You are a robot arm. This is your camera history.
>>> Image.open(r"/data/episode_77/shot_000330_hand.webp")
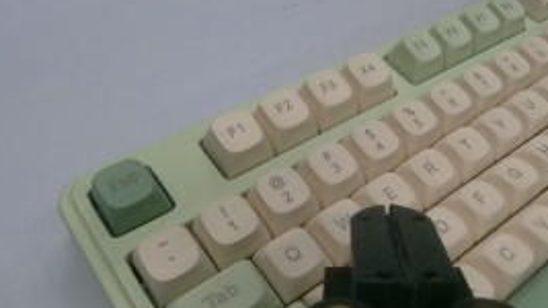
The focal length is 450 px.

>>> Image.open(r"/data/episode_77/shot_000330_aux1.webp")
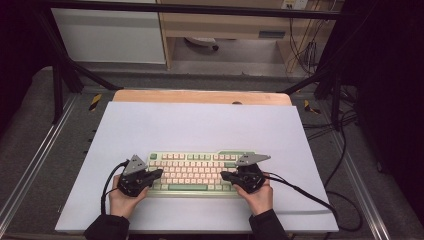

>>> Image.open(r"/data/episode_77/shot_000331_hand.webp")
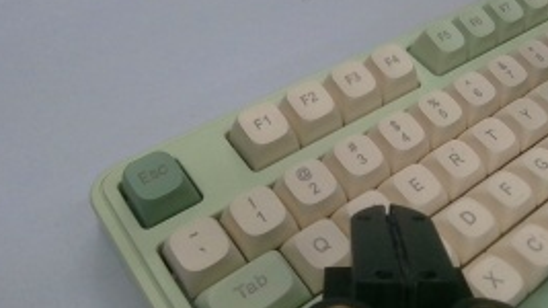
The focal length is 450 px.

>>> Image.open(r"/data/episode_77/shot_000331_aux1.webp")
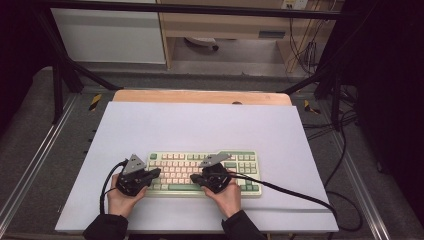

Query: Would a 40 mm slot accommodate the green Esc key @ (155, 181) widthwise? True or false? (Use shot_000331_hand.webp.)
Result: True
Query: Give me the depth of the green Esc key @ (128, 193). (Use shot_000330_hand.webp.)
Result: 128 mm
